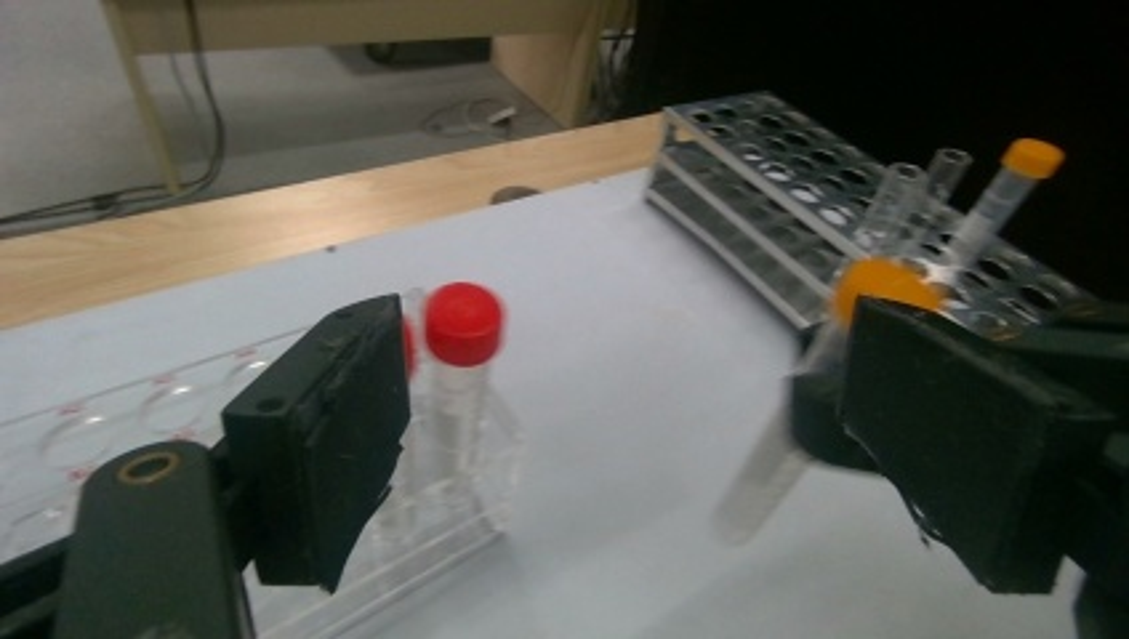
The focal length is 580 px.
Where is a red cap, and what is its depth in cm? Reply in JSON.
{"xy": [464, 307], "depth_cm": 14.7}
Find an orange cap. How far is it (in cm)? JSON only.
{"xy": [1031, 158], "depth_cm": 28.1}
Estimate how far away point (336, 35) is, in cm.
135.6
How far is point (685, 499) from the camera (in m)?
0.26
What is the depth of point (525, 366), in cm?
30.4
